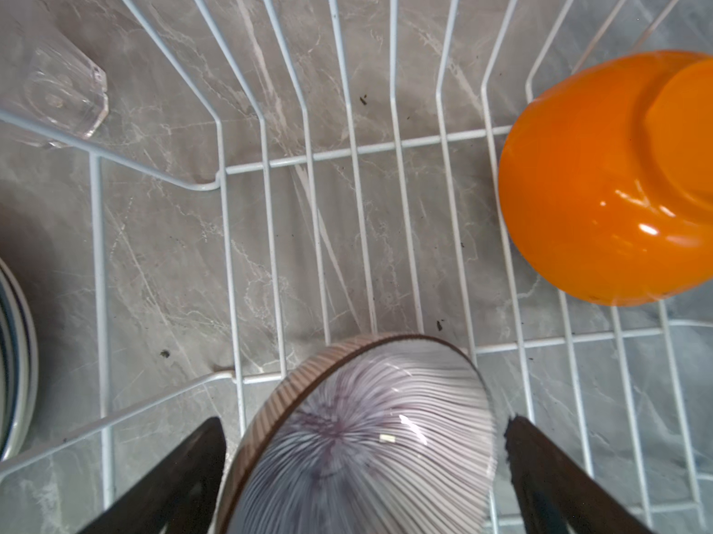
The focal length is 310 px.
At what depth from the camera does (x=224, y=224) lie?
0.201 metres

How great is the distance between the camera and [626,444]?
17.7 centimetres

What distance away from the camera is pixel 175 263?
20.2cm

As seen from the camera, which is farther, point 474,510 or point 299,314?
point 299,314

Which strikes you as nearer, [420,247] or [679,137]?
[679,137]

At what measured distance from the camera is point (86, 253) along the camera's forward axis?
8.15 inches

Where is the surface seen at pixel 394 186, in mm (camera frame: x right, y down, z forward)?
(24, -48, 193)

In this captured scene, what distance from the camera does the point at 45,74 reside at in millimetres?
213

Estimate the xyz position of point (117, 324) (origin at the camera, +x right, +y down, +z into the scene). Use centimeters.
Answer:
(-15.3, 3.4, 20.3)

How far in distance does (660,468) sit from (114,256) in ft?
1.161

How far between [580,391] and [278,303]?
0.615 ft

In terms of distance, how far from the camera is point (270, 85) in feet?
0.665

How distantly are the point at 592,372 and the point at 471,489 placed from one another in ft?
0.337

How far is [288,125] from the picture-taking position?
0.200 m

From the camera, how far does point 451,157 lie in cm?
19.1

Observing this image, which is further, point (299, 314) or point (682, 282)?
point (299, 314)

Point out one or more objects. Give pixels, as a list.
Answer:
- striped bowl (364,443)

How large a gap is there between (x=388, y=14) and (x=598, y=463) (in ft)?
0.951
